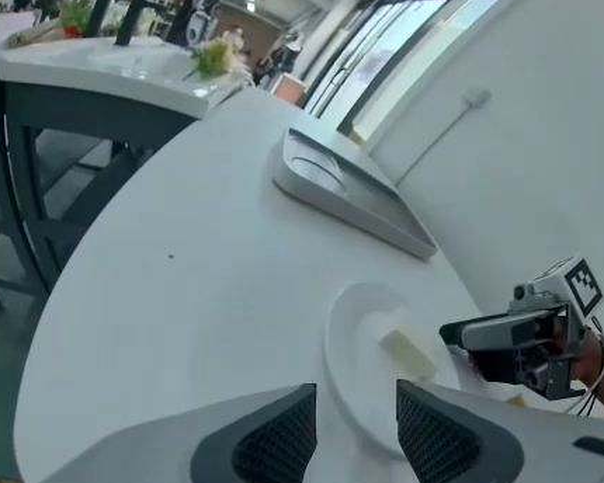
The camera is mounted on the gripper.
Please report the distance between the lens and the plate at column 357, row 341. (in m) Roughly 0.146 m.
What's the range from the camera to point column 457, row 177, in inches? About 25.1 in.
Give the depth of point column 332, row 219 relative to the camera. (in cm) Depth: 27.9 cm.
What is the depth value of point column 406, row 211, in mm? Estimated at 464 mm.
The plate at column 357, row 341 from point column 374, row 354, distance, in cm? Best guess: 1.8 cm.
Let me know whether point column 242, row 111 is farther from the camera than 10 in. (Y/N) Y
